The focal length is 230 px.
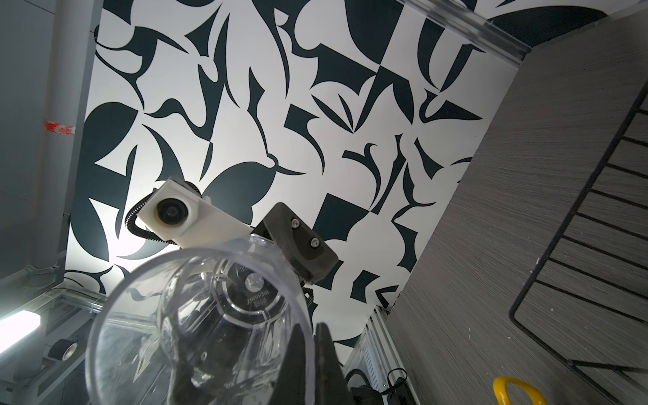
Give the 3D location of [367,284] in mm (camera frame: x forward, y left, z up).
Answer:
(670, -165, -221)

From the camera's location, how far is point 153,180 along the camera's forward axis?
1.945 ft

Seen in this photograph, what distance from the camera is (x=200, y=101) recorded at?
0.549 m

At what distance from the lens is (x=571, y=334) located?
0.276 m

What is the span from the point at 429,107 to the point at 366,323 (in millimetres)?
597

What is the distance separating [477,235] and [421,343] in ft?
0.805

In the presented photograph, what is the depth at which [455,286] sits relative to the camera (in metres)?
0.453

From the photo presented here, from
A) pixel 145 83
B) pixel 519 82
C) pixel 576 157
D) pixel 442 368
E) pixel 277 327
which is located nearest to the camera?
pixel 277 327

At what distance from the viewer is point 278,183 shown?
23.49 inches

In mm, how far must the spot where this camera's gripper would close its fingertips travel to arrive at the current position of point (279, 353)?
25

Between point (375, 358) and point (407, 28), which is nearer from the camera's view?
point (375, 358)

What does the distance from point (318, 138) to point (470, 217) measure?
0.376m

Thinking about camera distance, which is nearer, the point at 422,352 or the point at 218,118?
the point at 422,352

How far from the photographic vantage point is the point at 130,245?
63.6cm

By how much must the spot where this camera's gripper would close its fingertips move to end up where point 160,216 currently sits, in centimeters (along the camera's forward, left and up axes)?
(7.3, 11.3, 4.2)

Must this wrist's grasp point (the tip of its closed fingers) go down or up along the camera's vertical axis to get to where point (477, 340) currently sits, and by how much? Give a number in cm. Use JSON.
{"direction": "down", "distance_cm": 16.3}

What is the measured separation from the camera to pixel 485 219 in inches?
17.20

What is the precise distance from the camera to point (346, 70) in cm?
53.2

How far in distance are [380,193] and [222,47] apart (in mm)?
503

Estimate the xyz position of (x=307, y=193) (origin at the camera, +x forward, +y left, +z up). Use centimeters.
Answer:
(60.3, 1.3, 2.6)

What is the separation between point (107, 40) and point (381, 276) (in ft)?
2.884

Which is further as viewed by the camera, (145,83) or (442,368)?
(145,83)

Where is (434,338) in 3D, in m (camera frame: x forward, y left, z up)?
(0.462, -0.251, -0.256)

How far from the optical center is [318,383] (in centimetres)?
6.3

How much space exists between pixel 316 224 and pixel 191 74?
45.6cm

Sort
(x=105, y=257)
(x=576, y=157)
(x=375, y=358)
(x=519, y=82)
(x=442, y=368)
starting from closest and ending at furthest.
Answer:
(x=375, y=358) < (x=576, y=157) < (x=442, y=368) < (x=519, y=82) < (x=105, y=257)

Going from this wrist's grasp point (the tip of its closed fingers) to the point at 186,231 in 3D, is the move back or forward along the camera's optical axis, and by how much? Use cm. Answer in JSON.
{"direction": "forward", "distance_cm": 8.1}
